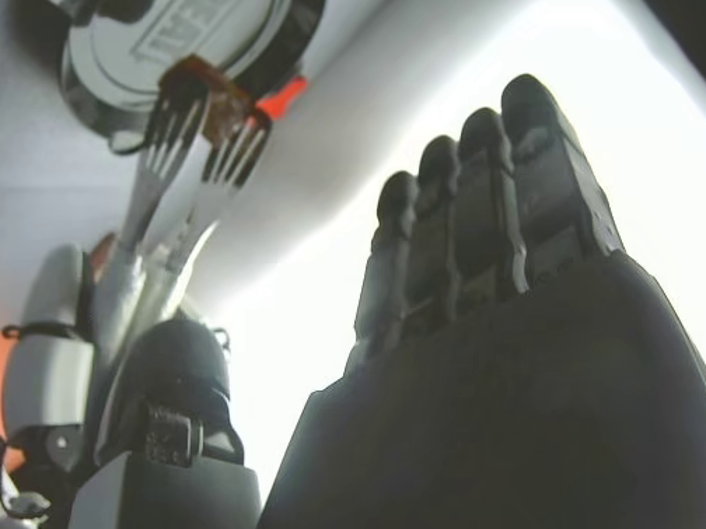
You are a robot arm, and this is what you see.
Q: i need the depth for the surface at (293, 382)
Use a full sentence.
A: The depth of the surface at (293, 382) is 20.2 inches.
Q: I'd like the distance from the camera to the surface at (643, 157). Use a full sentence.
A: The z-distance from the camera to the surface at (643, 157) is 15.2 inches.
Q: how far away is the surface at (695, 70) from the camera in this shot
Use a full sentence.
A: The distance from the camera to the surface at (695, 70) comes out to 14.2 inches.
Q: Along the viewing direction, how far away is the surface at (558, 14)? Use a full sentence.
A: From the lens, the surface at (558, 14) is about 14.8 inches away.
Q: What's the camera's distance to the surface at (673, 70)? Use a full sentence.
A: The surface at (673, 70) has a depth from the camera of 14.3 inches.
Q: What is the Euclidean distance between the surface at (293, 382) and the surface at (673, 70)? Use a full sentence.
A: The Euclidean distance from the surface at (293, 382) to the surface at (673, 70) measures 18.5 inches.
